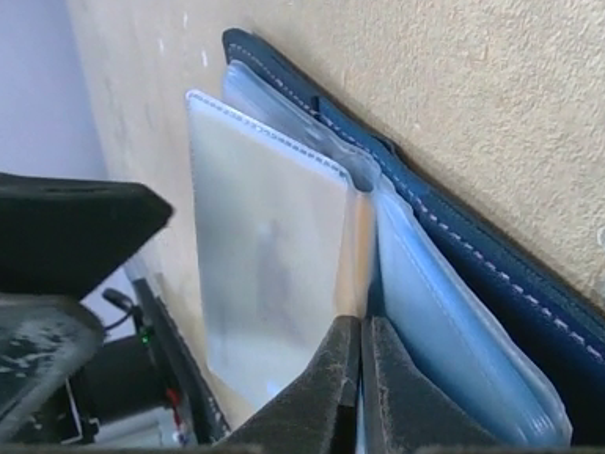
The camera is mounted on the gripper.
Q: I want to know how far the point at x=483, y=242 is from the camera.
A: 105 mm
Q: If you measured straight from the point at x=40, y=137 to the point at x=280, y=153 with a ruler, what would you get?
A: 638 mm
Q: How far does the point at x=139, y=11 lie from the point of view of this shot?
A: 331 mm
Q: Between the point at x=483, y=242 and the point at x=326, y=445, what's the distance?
A: 44 mm
Q: If you measured from the camera, how much farther would the point at x=40, y=137 be than the point at x=326, y=445?
A: 657 mm
Q: How far apart are the point at x=439, y=113 and the point at x=335, y=140 in real space, point to point?
A: 37 mm
